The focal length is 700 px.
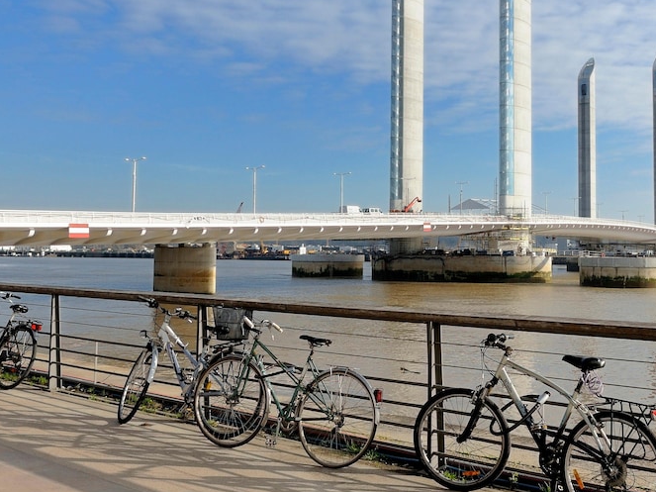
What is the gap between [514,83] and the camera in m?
70.3

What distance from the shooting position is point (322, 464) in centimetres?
429

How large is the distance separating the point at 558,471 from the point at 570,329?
747 millimetres

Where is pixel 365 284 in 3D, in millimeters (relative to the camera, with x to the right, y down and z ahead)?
(3338, 3407, 61663)

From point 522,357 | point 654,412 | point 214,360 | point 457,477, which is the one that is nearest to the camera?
point 654,412

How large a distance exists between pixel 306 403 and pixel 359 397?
19.1 inches

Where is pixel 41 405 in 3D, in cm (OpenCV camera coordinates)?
(-236, 132, 590)

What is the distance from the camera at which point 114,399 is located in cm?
615

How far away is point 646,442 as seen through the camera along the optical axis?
326 cm

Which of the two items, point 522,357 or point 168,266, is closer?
point 522,357

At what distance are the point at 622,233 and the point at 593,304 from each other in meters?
43.4

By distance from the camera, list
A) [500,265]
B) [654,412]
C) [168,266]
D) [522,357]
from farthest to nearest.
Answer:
1. [500,265]
2. [168,266]
3. [522,357]
4. [654,412]

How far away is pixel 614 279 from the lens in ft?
186

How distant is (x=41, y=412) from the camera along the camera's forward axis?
222 inches

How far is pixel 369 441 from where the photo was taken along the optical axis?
4.30m

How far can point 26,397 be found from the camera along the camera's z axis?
621 cm

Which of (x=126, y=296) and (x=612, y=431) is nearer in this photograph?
(x=612, y=431)

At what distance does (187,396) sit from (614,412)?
2.99m

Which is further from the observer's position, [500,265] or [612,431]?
[500,265]

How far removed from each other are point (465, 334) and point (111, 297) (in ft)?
54.2

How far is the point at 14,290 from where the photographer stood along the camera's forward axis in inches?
280

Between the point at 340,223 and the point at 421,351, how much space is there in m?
27.4

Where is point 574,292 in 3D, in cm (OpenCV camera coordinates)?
(1769, 334, 4938)
